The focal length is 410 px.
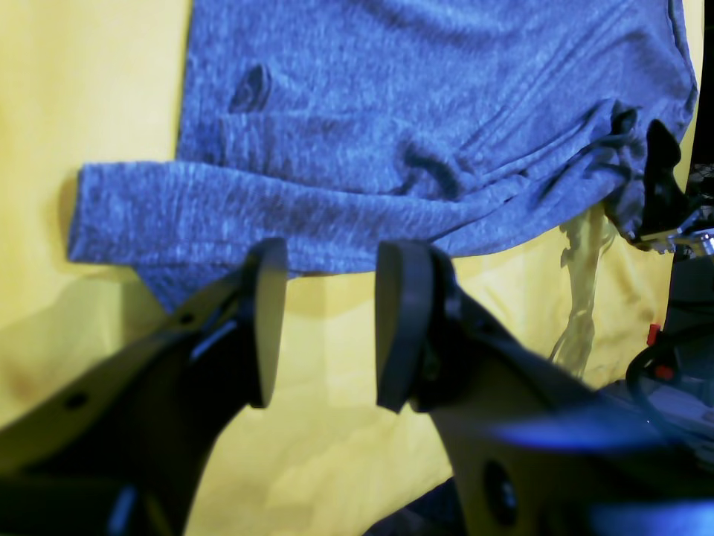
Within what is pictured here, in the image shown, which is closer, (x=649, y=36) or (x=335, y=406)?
(x=335, y=406)

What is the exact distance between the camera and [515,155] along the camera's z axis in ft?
1.01

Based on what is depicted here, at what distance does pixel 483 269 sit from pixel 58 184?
26.5cm

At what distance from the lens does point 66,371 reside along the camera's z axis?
13.0 centimetres

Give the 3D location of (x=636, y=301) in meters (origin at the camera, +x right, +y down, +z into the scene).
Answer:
(0.417, 0.050, 0.620)

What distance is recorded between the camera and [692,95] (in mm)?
604

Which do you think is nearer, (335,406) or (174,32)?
(174,32)

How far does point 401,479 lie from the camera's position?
0.28m

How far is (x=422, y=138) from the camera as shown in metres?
0.21

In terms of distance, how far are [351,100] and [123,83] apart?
0.10 meters

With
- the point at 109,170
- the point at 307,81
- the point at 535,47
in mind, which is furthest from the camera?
the point at 535,47

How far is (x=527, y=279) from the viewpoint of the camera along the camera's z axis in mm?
360

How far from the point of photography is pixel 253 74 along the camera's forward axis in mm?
150

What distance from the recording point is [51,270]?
0.402 ft

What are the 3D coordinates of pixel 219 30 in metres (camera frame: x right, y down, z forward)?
(-0.050, -0.085, 0.143)

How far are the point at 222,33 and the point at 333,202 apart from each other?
74mm

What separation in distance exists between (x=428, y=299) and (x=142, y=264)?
0.324 feet

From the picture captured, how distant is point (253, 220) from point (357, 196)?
1.96 inches

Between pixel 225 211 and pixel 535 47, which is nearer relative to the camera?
pixel 225 211

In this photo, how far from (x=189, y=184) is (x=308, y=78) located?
0.08m

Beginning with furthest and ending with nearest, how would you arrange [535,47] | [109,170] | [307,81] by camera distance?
[535,47], [307,81], [109,170]

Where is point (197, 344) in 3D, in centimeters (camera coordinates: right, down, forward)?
(-3.1, 1.5, 7.8)

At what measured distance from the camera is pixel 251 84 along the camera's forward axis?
14.9 centimetres
